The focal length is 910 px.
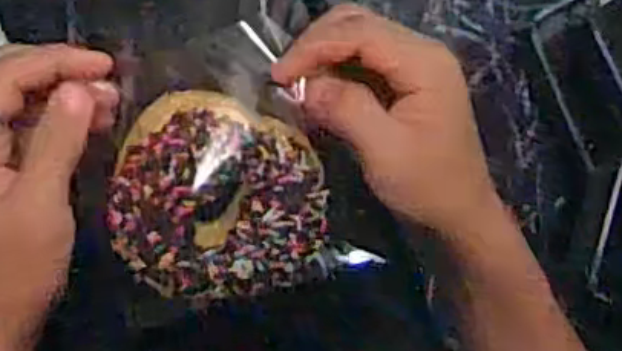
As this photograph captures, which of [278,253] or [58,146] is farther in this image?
[278,253]

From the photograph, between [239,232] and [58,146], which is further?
[239,232]

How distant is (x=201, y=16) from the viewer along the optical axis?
0.82 m

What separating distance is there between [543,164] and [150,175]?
1.872 ft

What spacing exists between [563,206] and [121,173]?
0.58 metres

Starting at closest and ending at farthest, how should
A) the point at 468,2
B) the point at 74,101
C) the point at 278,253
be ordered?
the point at 74,101 → the point at 278,253 → the point at 468,2

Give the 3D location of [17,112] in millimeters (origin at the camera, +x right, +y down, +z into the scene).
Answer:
(-113, -24, 355)

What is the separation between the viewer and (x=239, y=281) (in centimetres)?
42.2

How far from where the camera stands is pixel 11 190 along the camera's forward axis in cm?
35.4

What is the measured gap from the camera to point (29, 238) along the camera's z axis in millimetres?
362

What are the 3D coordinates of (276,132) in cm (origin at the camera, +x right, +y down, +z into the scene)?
(-1.5, -1.8, 39.1)

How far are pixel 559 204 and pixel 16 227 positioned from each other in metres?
0.63

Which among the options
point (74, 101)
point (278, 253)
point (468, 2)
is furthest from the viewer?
point (468, 2)

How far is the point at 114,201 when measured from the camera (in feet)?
1.30

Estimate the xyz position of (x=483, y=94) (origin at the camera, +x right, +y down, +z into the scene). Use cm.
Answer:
(16.8, -7.9, 88.3)

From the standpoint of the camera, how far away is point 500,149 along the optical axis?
0.89m

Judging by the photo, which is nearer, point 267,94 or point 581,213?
point 267,94

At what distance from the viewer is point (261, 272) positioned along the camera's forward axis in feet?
1.37

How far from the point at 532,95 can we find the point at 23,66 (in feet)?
1.98

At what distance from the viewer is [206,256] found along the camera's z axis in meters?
0.41

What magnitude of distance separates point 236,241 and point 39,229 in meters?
0.09

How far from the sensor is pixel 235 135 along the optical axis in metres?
0.39

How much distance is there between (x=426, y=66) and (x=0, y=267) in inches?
7.57
